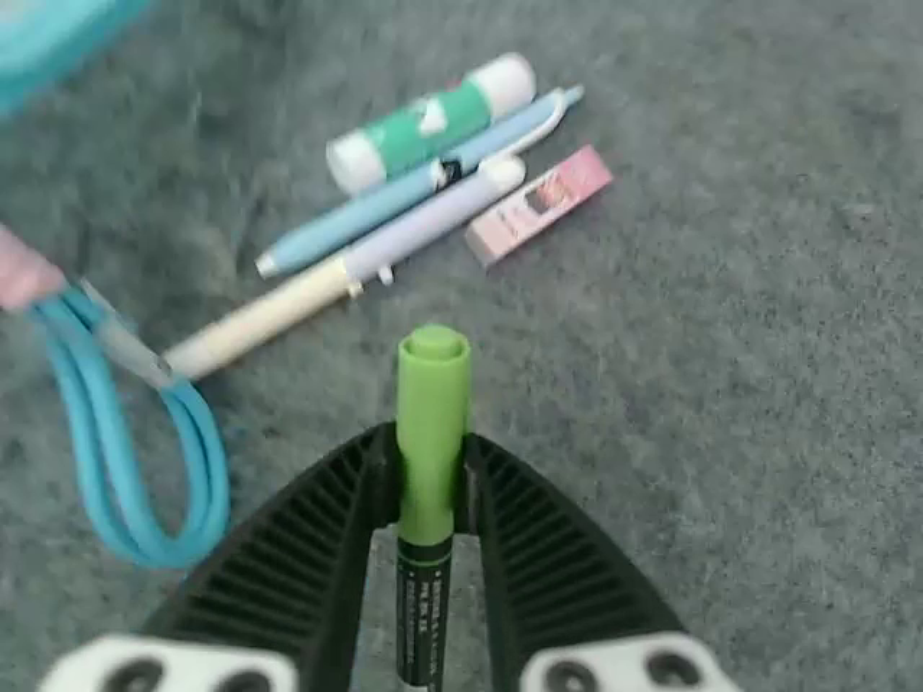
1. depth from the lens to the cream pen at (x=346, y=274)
8.5 inches.
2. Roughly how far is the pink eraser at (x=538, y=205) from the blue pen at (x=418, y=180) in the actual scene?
1.7 inches.
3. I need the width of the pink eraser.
0.7 inches.
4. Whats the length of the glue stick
3.4 inches.
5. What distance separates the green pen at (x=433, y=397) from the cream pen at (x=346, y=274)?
4.2 inches.
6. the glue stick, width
0.8 inches.
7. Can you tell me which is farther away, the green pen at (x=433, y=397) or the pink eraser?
The pink eraser.
